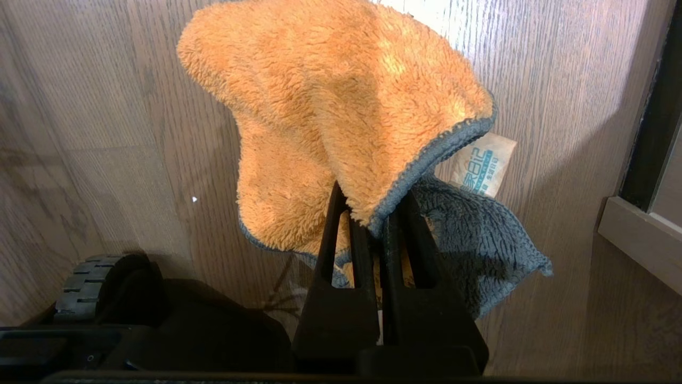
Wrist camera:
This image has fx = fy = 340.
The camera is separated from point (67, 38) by 15.9 in.
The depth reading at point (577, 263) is 19.9 in.
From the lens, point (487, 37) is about 15.1 in away.
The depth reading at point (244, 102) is 5.0 in.
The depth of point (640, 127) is 16.6 in.
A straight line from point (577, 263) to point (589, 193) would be 4.5 in long.
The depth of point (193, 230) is 19.9 in.
